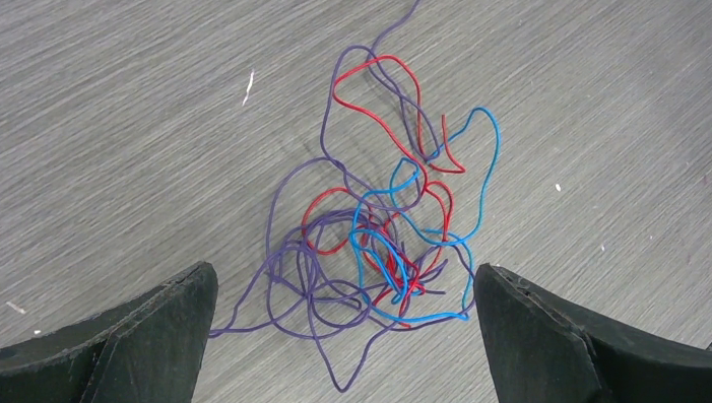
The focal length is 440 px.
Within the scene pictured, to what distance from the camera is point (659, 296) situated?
0.35 meters

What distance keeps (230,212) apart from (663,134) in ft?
1.18

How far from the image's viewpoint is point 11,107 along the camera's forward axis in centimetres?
25.5

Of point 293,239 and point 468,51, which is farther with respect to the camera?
point 468,51

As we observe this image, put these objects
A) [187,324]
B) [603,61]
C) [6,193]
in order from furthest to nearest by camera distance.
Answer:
[603,61] > [6,193] > [187,324]

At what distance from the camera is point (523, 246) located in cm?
32.7

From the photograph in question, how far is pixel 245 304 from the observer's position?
0.902 feet

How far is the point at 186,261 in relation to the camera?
27.0 cm

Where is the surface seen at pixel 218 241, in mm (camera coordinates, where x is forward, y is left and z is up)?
(275, 86, -25)

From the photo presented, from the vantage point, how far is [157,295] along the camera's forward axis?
0.354 ft

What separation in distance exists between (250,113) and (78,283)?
5.70 inches

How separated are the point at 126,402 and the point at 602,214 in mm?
358

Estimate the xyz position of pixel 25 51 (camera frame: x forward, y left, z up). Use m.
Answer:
(0.260, 0.194, 0.088)

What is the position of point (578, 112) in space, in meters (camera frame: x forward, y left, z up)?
(0.351, -0.178, 0.072)

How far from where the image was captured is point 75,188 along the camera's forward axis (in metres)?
0.26

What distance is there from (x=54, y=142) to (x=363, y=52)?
20.2 cm

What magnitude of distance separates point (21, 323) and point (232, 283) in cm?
11.6

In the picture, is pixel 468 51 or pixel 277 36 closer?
pixel 277 36

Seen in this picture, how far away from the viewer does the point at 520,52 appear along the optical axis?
34.3 cm

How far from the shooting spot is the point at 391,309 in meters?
0.30

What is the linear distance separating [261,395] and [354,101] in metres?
0.20

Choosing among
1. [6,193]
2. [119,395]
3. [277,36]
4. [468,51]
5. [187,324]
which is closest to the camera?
[119,395]

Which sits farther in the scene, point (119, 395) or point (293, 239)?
point (293, 239)
